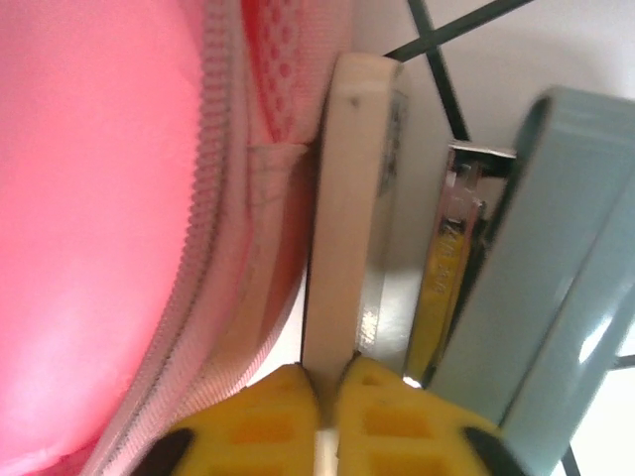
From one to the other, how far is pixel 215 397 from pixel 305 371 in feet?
0.080

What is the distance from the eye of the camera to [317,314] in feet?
0.276

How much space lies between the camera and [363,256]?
80mm

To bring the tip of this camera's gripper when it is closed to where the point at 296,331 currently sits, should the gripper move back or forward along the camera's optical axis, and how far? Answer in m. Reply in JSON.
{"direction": "forward", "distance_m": 0.039}

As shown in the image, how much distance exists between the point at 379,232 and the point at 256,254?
30mm

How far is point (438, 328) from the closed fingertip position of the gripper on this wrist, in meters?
0.036

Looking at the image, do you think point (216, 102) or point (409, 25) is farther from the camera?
point (409, 25)

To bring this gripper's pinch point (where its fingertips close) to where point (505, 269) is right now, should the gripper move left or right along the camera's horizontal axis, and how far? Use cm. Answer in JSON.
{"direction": "right", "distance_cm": 3.5}

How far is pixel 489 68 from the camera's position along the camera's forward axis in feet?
0.319

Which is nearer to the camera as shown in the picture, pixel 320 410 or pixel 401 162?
pixel 320 410

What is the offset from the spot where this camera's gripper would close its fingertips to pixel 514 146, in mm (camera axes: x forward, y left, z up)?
(4, -47, 58)

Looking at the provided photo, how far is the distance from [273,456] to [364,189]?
49mm

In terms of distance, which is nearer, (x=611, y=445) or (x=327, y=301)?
(x=327, y=301)

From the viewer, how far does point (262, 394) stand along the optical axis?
0.245 feet

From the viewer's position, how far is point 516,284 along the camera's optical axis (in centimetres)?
7.7

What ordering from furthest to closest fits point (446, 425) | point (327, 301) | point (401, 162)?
point (401, 162) → point (327, 301) → point (446, 425)

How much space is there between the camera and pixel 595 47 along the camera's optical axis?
0.090 m

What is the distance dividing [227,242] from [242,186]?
11mm

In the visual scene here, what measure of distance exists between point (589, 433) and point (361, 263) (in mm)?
93

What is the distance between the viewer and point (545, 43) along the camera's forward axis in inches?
3.65

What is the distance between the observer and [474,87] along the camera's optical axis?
0.099m

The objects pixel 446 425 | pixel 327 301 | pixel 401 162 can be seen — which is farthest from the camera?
pixel 401 162

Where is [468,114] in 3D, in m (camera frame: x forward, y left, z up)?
(0.101, -0.039, 0.033)

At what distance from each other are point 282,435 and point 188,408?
3.2 centimetres

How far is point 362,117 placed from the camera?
0.243 feet

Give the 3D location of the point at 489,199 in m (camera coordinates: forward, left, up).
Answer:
(0.098, -0.043, 0.011)

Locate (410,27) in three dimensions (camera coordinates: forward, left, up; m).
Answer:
(0.100, -0.024, 0.055)
